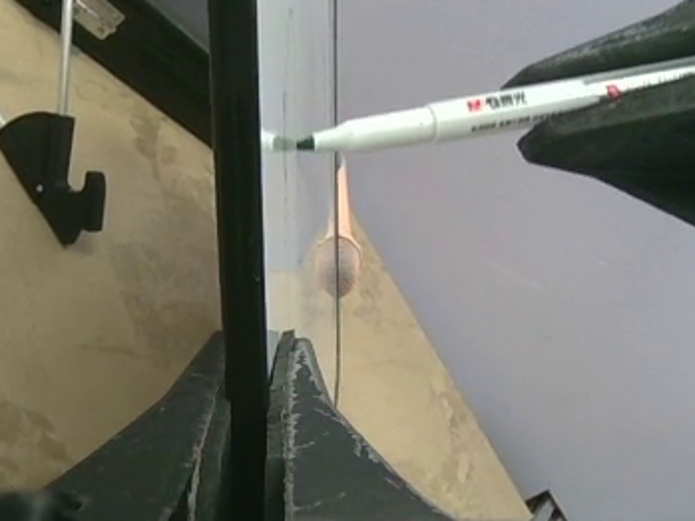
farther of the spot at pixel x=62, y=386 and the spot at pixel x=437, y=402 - the spot at pixel x=437, y=402
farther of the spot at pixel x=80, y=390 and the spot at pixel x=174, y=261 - the spot at pixel x=174, y=261
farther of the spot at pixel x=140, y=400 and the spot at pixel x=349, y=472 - the spot at pixel x=140, y=400
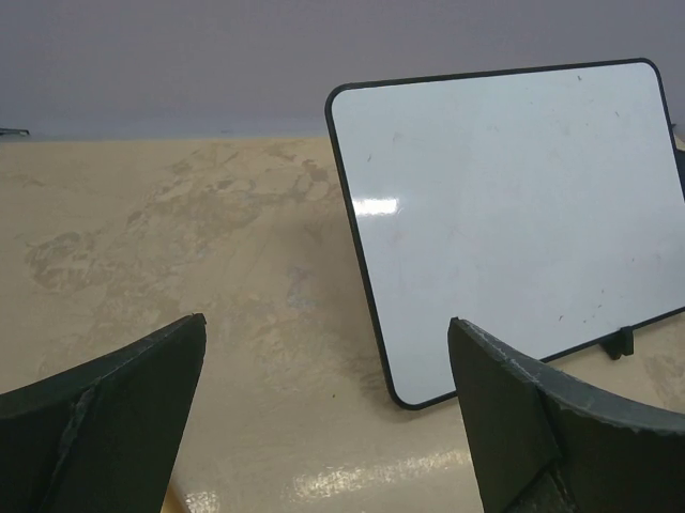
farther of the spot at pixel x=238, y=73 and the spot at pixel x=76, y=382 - the spot at pixel x=238, y=73
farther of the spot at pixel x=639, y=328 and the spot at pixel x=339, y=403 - the spot at pixel x=639, y=328
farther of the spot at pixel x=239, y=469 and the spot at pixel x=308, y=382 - the spot at pixel x=308, y=382
